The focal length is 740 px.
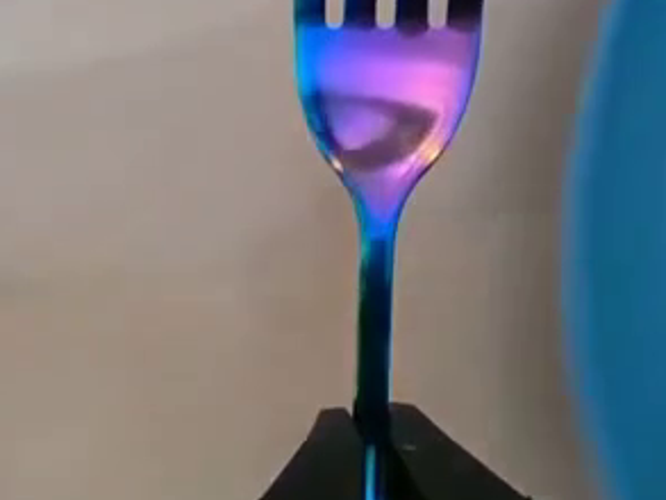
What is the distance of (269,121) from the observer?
0.540ft

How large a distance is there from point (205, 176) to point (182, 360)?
0.041 metres

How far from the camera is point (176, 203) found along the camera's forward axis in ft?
0.536

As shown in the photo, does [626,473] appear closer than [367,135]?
No

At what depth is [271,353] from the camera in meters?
0.162

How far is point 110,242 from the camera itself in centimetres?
16.3

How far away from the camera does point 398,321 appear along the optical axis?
0.162 metres

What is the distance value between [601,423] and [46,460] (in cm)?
12.1

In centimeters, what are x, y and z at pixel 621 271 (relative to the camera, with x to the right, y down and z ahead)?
(5.9, 0.5, 15.6)

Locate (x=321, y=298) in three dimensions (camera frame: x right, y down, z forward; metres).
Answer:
(-0.003, 0.011, 0.163)

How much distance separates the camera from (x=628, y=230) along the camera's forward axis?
15.7 centimetres

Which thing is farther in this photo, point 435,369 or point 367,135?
point 435,369

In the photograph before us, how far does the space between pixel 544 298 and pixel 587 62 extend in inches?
2.03

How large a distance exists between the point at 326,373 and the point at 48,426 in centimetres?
6.4

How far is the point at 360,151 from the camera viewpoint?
4.00 inches

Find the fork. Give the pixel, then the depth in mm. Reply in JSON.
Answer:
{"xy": [383, 101], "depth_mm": 101}

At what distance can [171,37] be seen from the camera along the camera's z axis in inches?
6.50
